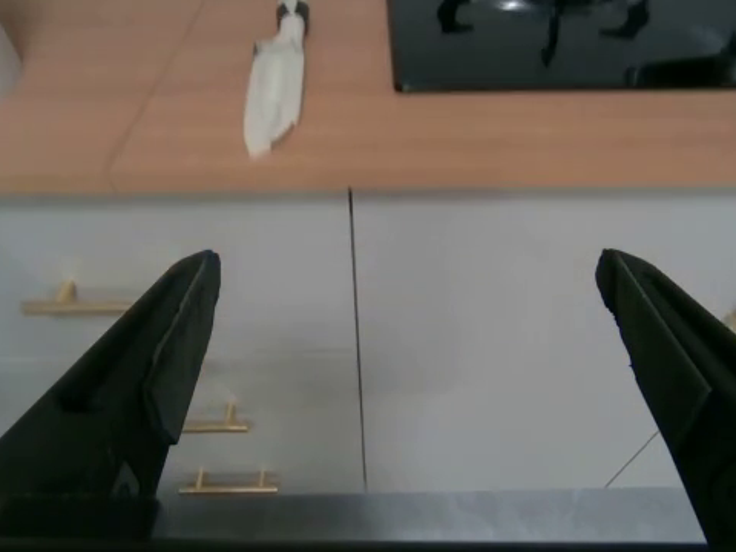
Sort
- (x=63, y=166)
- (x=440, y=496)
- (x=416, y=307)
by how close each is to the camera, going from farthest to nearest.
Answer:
(x=440, y=496) → (x=416, y=307) → (x=63, y=166)

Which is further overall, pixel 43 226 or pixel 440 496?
pixel 440 496

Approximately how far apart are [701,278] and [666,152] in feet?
0.537

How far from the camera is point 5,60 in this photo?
39.1 centimetres

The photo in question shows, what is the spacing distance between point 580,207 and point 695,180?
7.8 centimetres

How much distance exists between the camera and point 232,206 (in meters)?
0.376

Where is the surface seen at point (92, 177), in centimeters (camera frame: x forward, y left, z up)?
(33.7, 18.4, 6.6)

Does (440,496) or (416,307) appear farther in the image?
(440,496)

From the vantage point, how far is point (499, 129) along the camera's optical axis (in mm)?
366

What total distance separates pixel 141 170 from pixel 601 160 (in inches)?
12.43

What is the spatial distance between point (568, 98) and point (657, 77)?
0.090m

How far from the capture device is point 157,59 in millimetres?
428

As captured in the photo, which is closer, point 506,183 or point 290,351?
point 506,183

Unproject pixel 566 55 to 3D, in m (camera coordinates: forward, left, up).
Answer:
(0.436, -0.174, 0.193)

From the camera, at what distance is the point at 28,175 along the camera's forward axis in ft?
1.096

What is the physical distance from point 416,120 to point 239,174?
134 mm

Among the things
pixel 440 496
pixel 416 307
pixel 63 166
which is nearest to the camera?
pixel 63 166

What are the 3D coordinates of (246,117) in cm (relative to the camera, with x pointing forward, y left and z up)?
(36.0, 8.7, 11.4)

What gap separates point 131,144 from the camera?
0.345 meters

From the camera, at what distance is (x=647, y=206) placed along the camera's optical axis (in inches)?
15.05

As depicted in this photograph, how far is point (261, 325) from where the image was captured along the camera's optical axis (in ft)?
1.681

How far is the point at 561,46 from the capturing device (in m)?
0.448

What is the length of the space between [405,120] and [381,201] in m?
0.062
